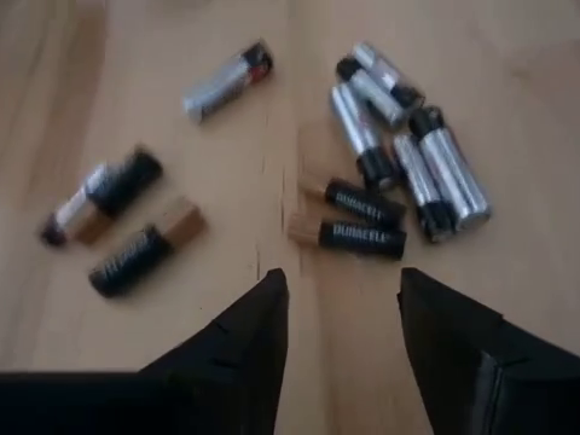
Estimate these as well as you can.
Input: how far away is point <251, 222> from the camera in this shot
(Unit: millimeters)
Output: 160 mm
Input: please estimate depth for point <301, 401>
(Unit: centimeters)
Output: 12.6 cm
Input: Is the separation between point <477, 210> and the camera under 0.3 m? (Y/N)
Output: Y
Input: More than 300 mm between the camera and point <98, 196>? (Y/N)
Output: N
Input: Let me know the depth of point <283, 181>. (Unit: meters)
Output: 0.166 m
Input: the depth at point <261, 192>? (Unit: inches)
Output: 6.5 in
